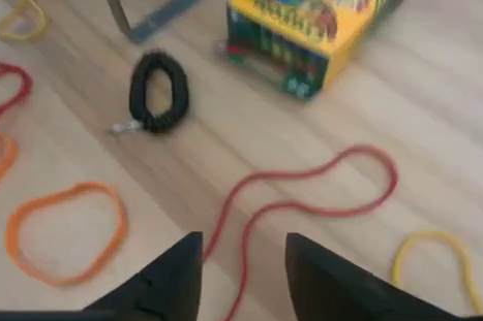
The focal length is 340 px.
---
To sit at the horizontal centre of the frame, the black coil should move right.
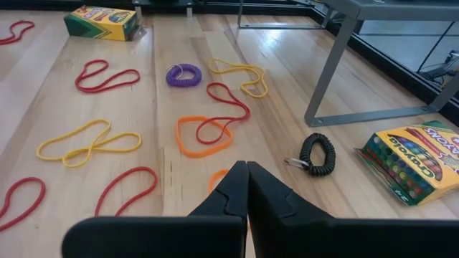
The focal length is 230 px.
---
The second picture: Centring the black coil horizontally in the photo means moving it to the left.
